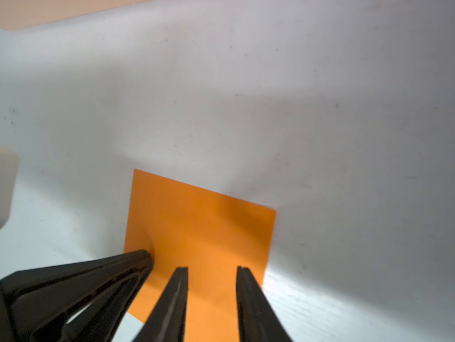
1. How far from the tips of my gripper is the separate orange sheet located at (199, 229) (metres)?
0.046 m
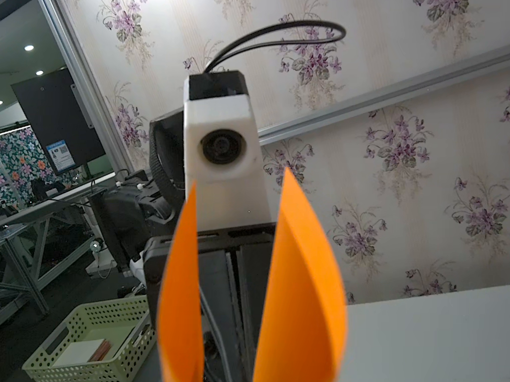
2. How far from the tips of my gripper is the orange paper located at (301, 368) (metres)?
0.026 m
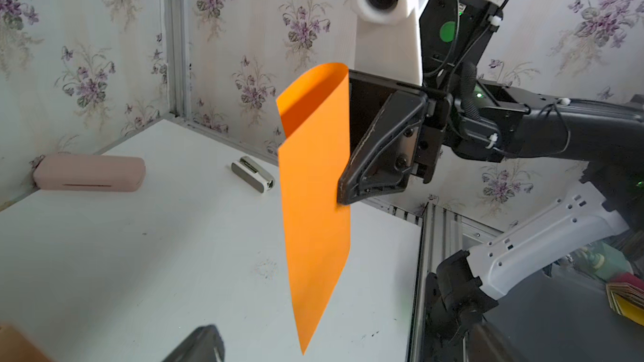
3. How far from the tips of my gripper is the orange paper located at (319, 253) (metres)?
0.062 m
